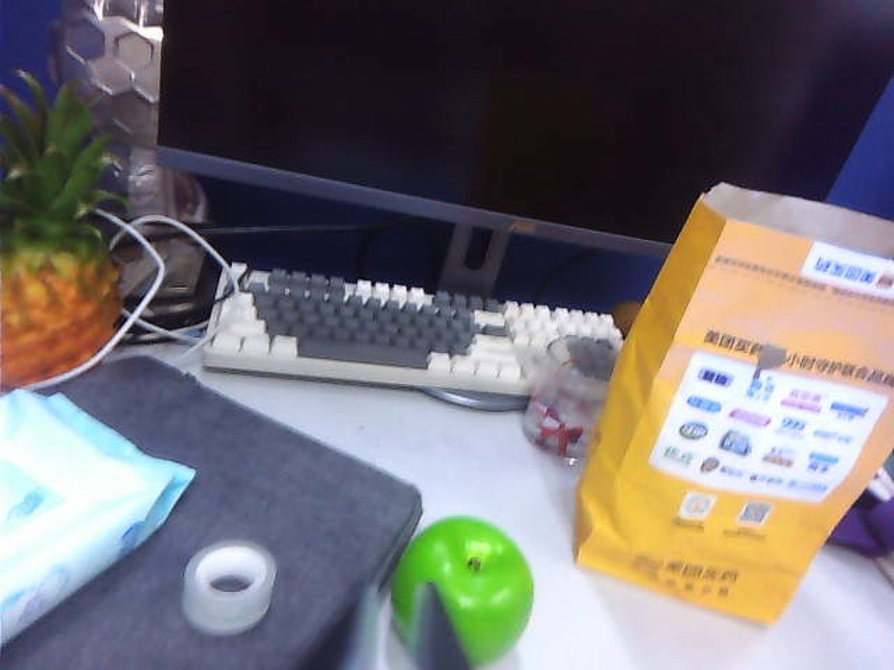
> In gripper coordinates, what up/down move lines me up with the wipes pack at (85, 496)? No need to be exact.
down 16 centimetres
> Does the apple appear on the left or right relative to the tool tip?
right
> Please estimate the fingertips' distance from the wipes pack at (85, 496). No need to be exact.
31 centimetres
